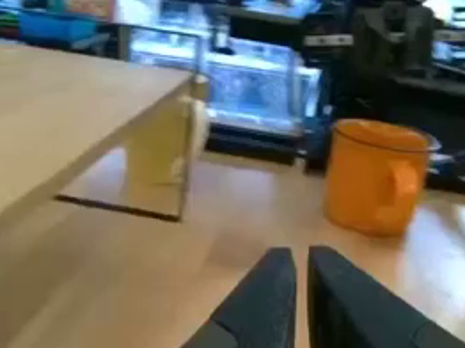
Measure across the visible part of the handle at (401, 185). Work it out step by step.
True size ≈ 7.0 cm
Endpoints: (390, 229), (408, 162)
Apparent size = √((408 − 390)² + (229 − 162)²) = 69 px
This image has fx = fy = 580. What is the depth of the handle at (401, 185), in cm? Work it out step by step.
Depth = focal length × true size ÷ apparent size = 580 × 7.0 ÷ 69 = 58.8 cm
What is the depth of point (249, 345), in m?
0.067
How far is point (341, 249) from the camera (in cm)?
55.4
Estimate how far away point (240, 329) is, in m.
0.071
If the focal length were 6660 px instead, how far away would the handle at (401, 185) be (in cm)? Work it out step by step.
Depth = focal length × true size ÷ apparent size = 6660 × 7.0 ÷ 69 = 675.7 cm
